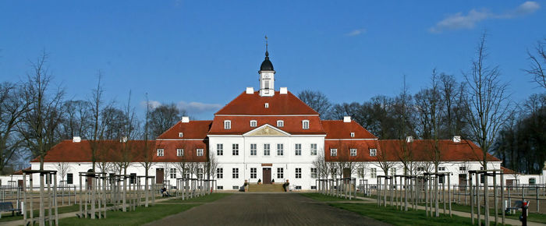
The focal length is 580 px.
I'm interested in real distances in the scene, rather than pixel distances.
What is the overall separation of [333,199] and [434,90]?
11236mm

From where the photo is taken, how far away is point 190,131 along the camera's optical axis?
244ft

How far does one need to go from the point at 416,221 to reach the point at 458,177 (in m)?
51.1

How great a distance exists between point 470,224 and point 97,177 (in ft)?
50.8

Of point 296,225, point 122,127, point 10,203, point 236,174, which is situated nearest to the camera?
point 296,225

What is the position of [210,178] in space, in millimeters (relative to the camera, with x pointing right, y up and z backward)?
(-7488, -7865, -69625)

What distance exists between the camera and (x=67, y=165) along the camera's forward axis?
69.4 metres

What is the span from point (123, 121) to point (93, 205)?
118 ft

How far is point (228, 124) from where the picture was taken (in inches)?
2798

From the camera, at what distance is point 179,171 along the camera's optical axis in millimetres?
71062

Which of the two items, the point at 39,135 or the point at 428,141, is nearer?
the point at 39,135

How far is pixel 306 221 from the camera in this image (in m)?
21.9

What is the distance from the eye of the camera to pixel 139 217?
24.5 meters

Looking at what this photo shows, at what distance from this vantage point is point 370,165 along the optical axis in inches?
2793

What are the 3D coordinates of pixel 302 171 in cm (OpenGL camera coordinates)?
(356, -707, -7012)

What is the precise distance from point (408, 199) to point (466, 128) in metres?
10.2

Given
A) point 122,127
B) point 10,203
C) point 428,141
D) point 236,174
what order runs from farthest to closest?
point 236,174, point 122,127, point 428,141, point 10,203

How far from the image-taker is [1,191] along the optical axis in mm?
37344

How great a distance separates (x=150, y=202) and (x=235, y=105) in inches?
1350

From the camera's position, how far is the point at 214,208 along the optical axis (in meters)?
31.4

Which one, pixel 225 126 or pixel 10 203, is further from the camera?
pixel 225 126

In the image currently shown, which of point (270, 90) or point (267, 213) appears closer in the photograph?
point (267, 213)

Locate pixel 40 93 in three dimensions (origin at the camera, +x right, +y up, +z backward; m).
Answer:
(-11.53, 0.95, -28.66)
